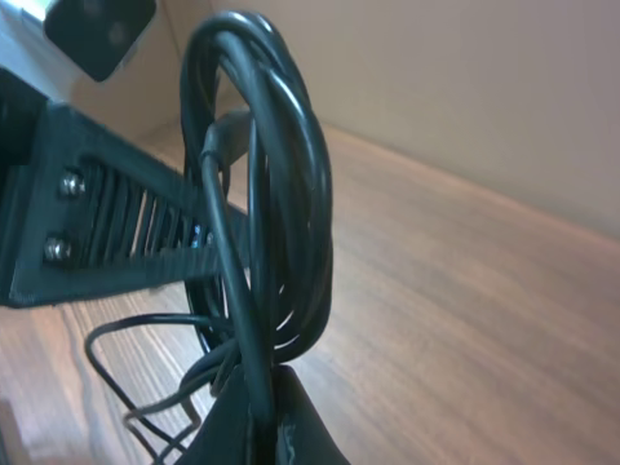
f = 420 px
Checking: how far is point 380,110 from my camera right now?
Looks like 76.7 centimeters.
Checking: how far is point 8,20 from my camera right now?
Looks like 13.8 centimeters.
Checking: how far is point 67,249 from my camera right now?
Looks like 12.3 centimeters.
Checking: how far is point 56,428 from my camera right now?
Looks like 47.6 centimeters.
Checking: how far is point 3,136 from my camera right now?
Looks like 11.3 centimeters.
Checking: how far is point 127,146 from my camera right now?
Looks like 13.0 centimeters.
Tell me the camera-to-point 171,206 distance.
13.4 centimeters from the camera.
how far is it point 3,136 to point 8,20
Around 5.7 centimeters.
